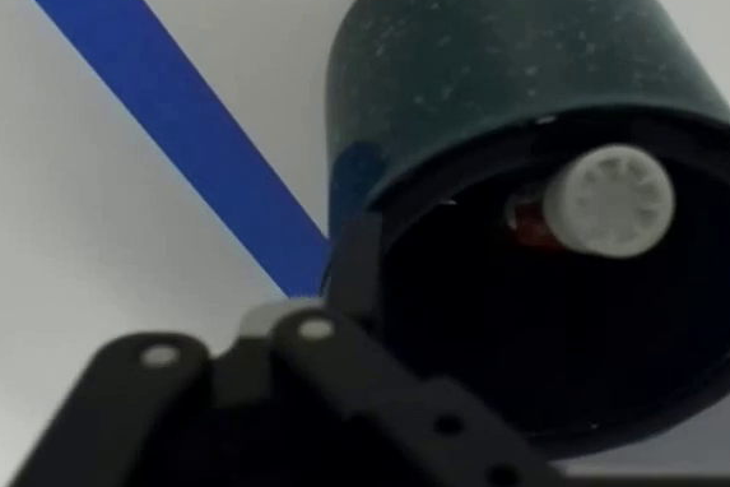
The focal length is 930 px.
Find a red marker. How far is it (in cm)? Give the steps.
Position in the image: (614, 203)
Opposite edges: (569, 163), (616, 256)
Size in pixels = sqrt((616 - 569)^2 + (256 - 163)^2) = 104 px
True size: about 1.7 cm
Distance from the camera = focal length * true size / size in pixels = 930 * 1.7 / 104 = 15.2 cm
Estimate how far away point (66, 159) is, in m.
0.262
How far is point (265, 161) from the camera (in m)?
0.269
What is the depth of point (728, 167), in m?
0.171
